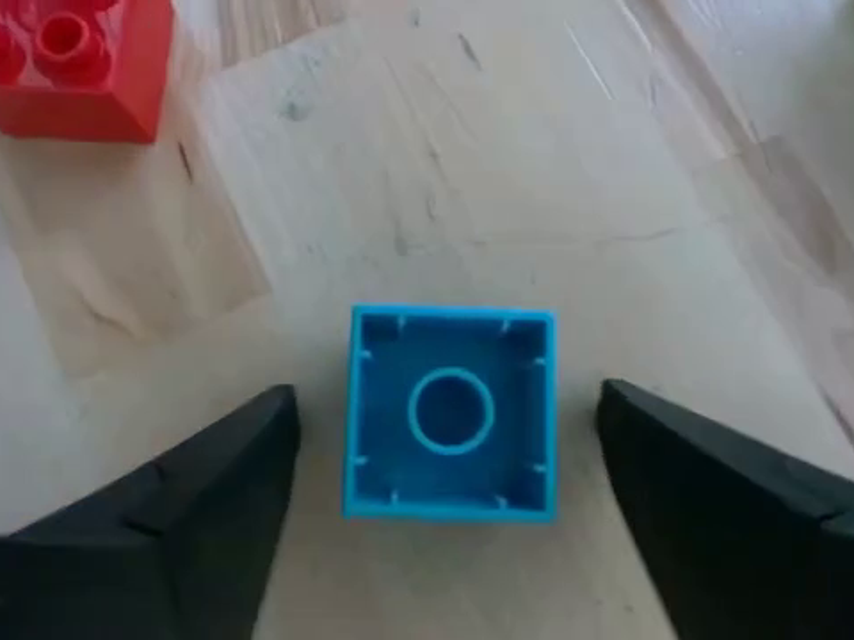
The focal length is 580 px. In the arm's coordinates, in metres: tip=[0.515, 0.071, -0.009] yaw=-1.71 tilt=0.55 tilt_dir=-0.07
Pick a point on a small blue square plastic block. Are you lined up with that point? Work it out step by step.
Small blue square plastic block: pixel (451, 413)
Going straight down, the gripper lands at: (461, 416)
Offset right in the picture ~ -0.002 m
Offset up in the picture ~ 0.000 m
Picture right, in the arm's axes = (cos(yaw), sin(yaw)) = (cos(-1.71), sin(-1.71)) = (-0.139, -0.990)
Picture up, in the arm's axes = (-sin(yaw), cos(yaw)) = (0.990, -0.139)
Move = offset right * picture right + offset up * picture up = -0.002 * (-0.139, -0.990) + 0.000 * (0.990, -0.139) = (0.000, 0.002) m
Goal = tip + move = (0.515, 0.071) + (0.000, 0.002) = (0.515, 0.073) m
Distance to move = sqrt(0.000**2 + 0.002**2) = 0.002 m
Lined up (within 0.02 m)? 0.002 < 0.02, so yes
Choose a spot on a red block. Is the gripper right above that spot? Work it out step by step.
Red block: pixel (56, 66)
Going straight down, the gripper lands at: (461, 416)
Offset right in the picture ~ -0.070 m
Offset up in the picture ~ 0.058 m
Picture right, in the arm's axes = (cos(yaw), sin(yaw)) = (cos(-1.71), sin(-1.71)) = (-0.139, -0.990)
Picture up, in the arm's axes = (-sin(yaw), cos(yaw)) = (0.990, -0.139)
Move = offset right * picture right + offset up * picture up = -0.070 * (-0.139, -0.990) + 0.058 * (0.990, -0.139) = (0.067, 0.061) m
Goal = tip + move = (0.515, 0.071) + (0.067, 0.061) = (0.582, 0.132) m
Distance to move = sqrt(0.067**2 + 0.061**2) = 0.091 m
Lined up (within 0.02 m)? 0.091 >= 0.02, so no
